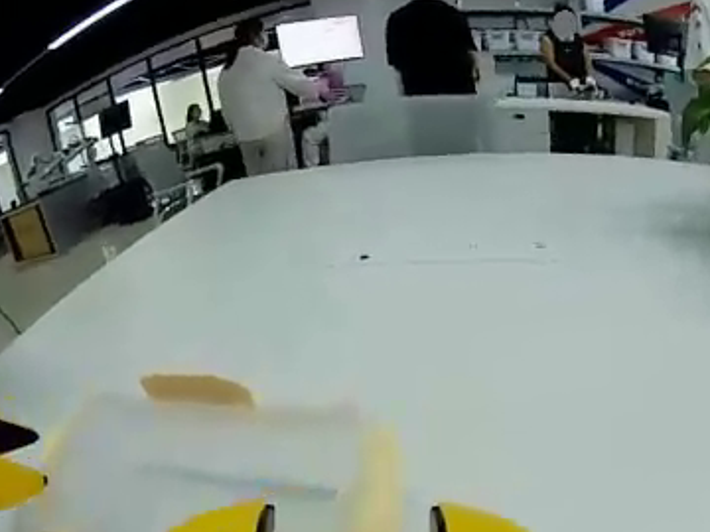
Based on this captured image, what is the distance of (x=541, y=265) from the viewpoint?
0.416m

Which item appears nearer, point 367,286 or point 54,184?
point 367,286

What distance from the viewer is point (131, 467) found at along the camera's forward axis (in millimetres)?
235

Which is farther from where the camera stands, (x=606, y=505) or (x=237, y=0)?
(x=237, y=0)

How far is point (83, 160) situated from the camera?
4.192 meters

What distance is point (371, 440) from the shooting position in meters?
0.241

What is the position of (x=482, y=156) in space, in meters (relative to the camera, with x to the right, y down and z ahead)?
(0.314, -0.276, 0.976)

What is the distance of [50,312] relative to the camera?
527 mm

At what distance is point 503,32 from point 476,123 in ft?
13.220

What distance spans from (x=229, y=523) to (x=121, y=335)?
414 mm

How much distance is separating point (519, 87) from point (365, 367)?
15.703 feet

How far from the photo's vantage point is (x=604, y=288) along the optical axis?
35.3 centimetres

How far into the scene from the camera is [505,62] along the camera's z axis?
13.510 feet

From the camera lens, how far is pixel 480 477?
0.201m

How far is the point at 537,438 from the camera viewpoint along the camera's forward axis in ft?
0.714

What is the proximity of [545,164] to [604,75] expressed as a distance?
4.436 metres

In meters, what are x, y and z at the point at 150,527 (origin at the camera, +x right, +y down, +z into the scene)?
(-0.122, 0.153, 0.190)

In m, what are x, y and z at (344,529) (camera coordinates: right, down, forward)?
(-0.005, 0.136, 0.185)

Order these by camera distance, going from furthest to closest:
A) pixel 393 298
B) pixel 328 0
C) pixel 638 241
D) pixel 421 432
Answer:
pixel 328 0
pixel 638 241
pixel 393 298
pixel 421 432

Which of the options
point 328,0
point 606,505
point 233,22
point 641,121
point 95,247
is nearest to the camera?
point 606,505

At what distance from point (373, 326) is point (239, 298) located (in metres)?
0.170

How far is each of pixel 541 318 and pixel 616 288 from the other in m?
0.104

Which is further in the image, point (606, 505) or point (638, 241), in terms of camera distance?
point (638, 241)
